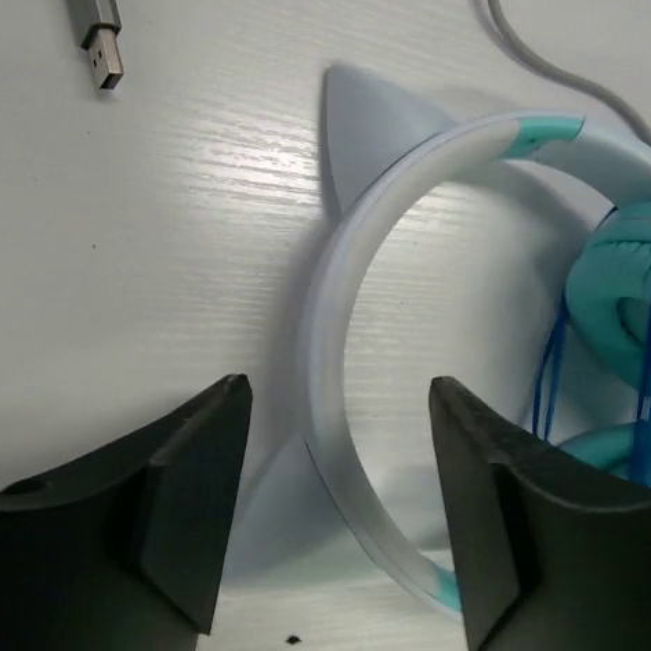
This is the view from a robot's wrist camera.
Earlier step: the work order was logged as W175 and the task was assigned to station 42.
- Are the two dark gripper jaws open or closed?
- Open, spread apart
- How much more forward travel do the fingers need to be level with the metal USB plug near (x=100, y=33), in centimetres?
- ~7.1 cm.
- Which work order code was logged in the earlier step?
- W175
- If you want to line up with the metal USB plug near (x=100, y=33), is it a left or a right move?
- Left.
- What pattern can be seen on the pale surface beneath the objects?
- It has a fine, streaky wood-grain pattern.
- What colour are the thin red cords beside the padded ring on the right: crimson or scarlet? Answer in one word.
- Blue
